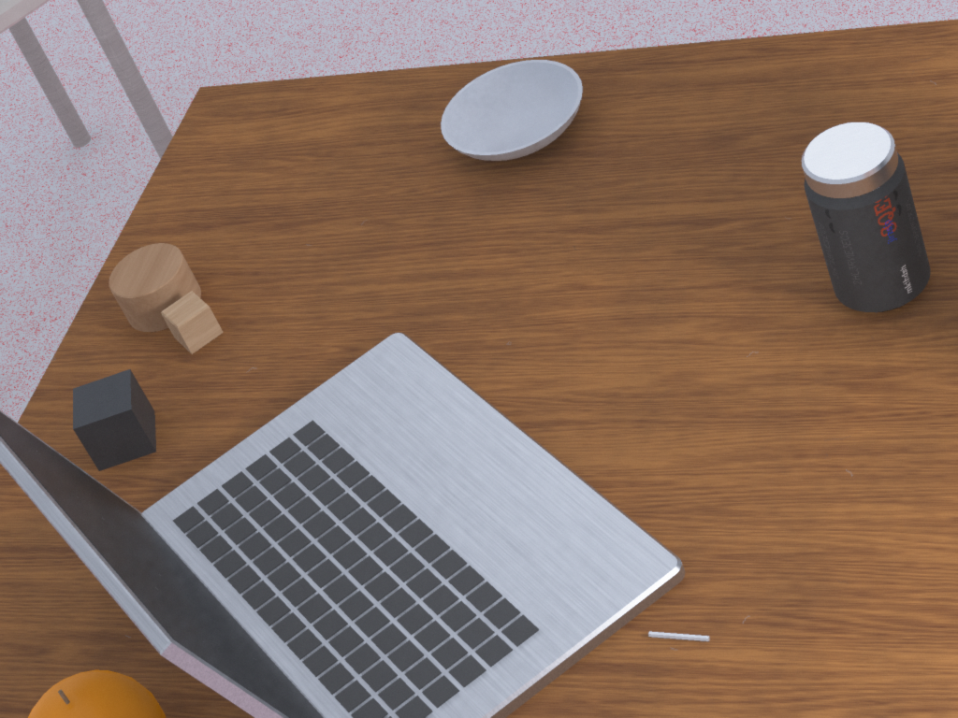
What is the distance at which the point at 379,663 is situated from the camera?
1.311m

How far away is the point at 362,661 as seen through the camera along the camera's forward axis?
4.317 ft

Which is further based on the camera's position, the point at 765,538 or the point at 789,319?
the point at 789,319

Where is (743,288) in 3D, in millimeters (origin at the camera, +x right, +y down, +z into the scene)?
(169, -45, 1462)

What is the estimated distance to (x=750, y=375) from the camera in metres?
1.403

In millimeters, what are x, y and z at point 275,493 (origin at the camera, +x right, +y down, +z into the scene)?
(-128, 85, 1444)

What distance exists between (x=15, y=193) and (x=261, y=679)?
218.8 cm

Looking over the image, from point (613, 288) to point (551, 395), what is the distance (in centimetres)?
9.9

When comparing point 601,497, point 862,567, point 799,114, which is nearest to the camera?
point 862,567

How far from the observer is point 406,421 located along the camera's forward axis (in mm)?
1454

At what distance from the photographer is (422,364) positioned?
4.886ft

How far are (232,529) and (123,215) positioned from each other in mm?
1805

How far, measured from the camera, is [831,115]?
1560 millimetres

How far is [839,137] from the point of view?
136.3 cm

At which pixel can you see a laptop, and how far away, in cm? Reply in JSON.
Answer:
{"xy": [365, 552], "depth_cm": 137.9}

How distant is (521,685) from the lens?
126.6 centimetres

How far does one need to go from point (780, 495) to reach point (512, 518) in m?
0.160

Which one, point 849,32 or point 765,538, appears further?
point 849,32

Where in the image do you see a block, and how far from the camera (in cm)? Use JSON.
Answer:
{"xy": [114, 420], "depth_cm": 150.7}
